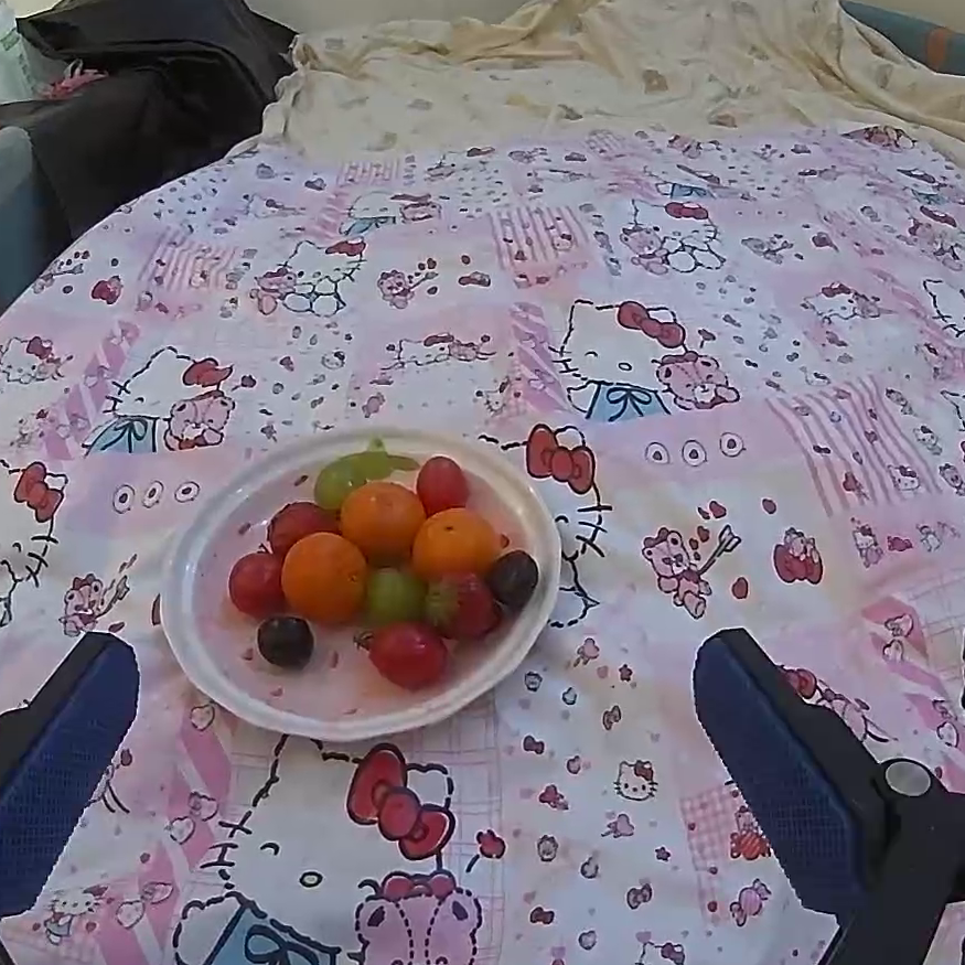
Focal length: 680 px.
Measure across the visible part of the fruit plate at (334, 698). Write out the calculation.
Real size ≈ 19.7 cm
Edges: (162, 623), (558, 542)
Size in the image = sqrt((558 - 162)^2 + (623 - 542)^2) = 404 px
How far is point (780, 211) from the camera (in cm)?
57.8
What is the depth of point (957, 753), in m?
0.19
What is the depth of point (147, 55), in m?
1.02
